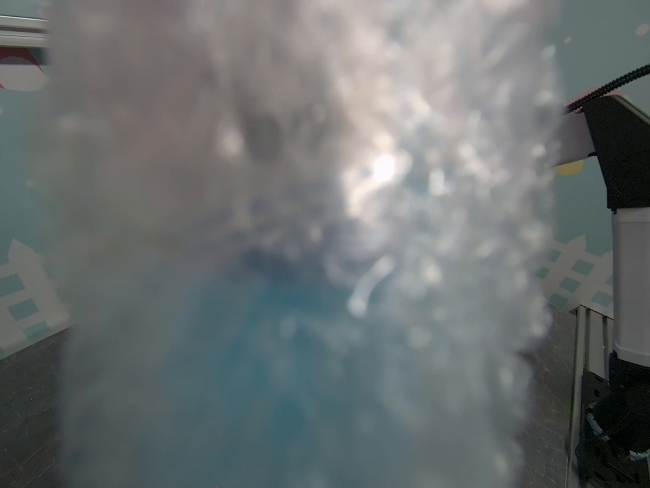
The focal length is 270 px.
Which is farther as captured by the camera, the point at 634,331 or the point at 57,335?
the point at 57,335

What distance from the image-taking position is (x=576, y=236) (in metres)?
0.624

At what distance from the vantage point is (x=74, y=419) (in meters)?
0.362

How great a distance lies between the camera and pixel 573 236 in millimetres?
627

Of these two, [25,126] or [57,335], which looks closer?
[25,126]

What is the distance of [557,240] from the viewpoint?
0.647 m

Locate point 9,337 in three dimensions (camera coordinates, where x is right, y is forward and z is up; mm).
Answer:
(-535, 438, -149)

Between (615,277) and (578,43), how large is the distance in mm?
438

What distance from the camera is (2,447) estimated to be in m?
0.328

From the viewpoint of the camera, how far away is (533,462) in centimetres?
40.0

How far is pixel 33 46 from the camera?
32.6 cm

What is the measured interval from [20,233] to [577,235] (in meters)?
1.051

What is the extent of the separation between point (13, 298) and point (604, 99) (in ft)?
2.816

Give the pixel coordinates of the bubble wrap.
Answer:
(383, 169)

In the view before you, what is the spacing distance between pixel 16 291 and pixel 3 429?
0.635ft

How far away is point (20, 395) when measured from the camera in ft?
1.228

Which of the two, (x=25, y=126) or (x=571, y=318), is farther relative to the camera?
(x=571, y=318)

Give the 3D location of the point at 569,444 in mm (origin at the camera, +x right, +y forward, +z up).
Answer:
(360, 425, -277)

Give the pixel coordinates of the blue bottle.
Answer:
[256,359]
